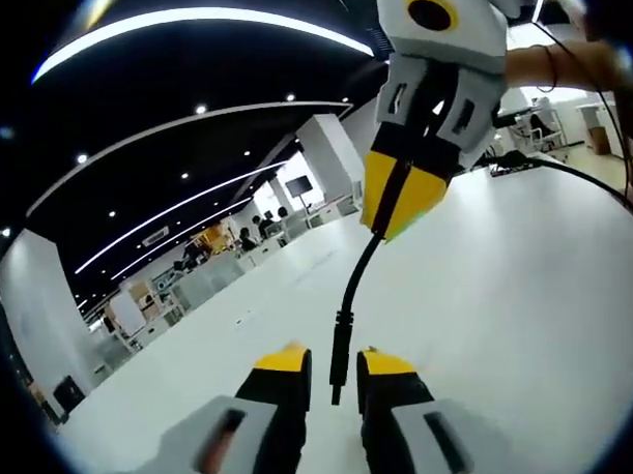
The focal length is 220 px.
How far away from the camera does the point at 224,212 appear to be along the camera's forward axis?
19.256 ft

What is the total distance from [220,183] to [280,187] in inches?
65.15

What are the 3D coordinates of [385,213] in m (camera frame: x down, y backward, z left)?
(-0.015, -0.131, -0.043)

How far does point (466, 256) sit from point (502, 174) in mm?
372

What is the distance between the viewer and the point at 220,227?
5793 mm

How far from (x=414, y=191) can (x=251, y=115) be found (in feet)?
13.257

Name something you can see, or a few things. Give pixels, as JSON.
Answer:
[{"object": "white table", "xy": [530, 300]}, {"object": "black data cable", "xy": [367, 257]}]

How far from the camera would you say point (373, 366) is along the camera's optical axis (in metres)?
0.082

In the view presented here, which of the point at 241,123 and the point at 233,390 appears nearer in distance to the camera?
the point at 233,390

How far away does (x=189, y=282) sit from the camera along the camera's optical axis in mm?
1253

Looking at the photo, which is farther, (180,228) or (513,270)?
(180,228)

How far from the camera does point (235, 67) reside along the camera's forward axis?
1.980 meters

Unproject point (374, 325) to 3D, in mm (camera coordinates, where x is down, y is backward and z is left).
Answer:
(86, -196, -56)

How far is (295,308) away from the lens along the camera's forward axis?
331 mm

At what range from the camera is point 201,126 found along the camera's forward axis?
277.6 centimetres

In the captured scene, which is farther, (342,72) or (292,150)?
(292,150)

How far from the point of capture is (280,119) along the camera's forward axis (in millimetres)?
3991

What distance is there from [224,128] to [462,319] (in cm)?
406.8
